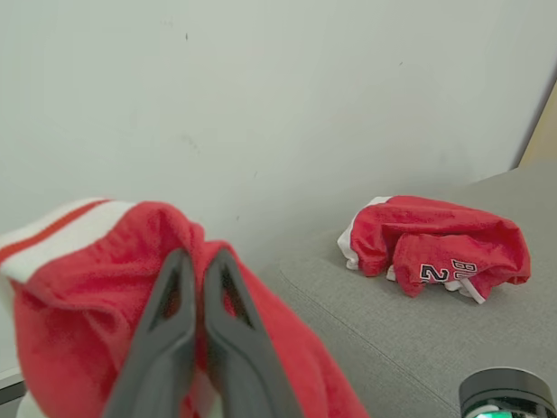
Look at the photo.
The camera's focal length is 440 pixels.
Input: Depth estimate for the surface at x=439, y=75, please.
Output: Roughly 116.4 centimeters
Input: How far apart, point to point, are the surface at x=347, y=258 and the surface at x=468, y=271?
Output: Roughly 15.1 centimeters
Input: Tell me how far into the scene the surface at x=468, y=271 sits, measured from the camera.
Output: Roughly 56.0 centimeters
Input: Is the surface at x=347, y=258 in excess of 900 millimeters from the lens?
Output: No
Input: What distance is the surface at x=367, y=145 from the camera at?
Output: Roughly 109.2 centimeters
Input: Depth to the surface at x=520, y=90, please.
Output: Roughly 152.5 centimeters
